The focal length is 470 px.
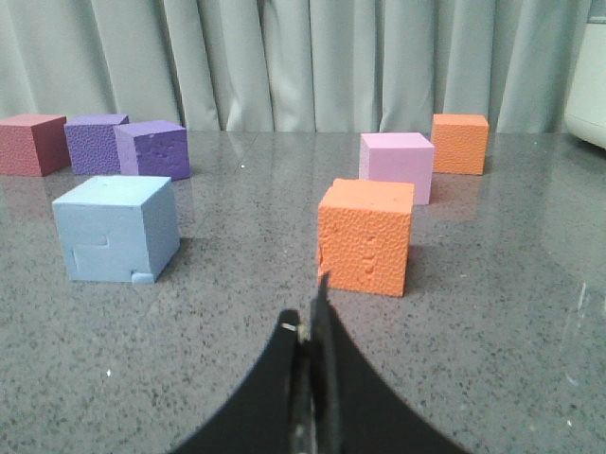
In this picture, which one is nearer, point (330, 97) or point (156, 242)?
point (156, 242)

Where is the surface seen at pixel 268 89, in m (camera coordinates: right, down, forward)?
(-0.051, -0.206, 0.759)

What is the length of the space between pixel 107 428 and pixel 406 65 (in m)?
0.643

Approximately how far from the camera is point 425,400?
0.226 meters

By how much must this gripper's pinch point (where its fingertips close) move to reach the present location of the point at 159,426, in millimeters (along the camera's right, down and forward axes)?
(-67, 64, 98)

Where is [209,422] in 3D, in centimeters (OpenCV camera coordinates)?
(-1.3, 3.1, 7.0)

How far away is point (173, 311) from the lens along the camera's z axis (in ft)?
0.977

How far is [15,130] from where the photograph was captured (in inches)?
20.97

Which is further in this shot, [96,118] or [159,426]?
[96,118]

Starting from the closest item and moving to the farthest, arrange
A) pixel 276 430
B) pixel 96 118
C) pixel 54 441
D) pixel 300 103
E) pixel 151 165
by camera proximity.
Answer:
1. pixel 276 430
2. pixel 54 441
3. pixel 151 165
4. pixel 96 118
5. pixel 300 103

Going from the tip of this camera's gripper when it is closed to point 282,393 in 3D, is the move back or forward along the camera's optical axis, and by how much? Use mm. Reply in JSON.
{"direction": "back", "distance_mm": 40}

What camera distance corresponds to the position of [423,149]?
0.442 meters

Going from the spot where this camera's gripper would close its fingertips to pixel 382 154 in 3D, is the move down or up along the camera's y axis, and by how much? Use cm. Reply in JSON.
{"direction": "up", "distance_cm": 9.0}

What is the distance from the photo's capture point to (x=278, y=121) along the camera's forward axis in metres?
0.780

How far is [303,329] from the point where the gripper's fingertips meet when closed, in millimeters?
17

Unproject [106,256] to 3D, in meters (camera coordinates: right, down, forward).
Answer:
(-0.134, 0.028, 0.325)

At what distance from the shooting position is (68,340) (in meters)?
0.272

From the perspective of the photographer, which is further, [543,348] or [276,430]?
[543,348]

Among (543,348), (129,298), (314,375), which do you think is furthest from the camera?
(129,298)

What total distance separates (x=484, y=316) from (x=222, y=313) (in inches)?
6.43

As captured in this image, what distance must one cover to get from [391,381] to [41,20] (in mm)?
765

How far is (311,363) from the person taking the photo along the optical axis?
0.096m

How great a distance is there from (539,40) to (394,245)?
56.2 cm

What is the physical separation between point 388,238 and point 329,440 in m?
0.233

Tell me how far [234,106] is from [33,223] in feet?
1.354

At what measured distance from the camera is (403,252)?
0.298m

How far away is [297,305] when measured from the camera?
302 mm
